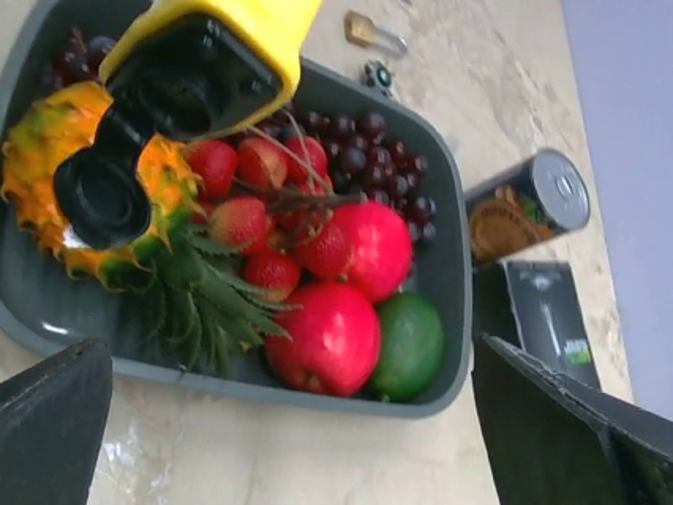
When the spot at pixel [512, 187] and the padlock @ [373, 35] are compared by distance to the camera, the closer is the spot at pixel [512, 187].
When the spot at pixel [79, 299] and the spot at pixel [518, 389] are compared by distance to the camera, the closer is the spot at pixel [518, 389].
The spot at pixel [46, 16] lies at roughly 36.4 cm from the camera.
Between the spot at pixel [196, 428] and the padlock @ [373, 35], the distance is 41.8 cm.
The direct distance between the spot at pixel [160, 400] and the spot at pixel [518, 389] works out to 31.8 cm.
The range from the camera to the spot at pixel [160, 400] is 39.2 cm.
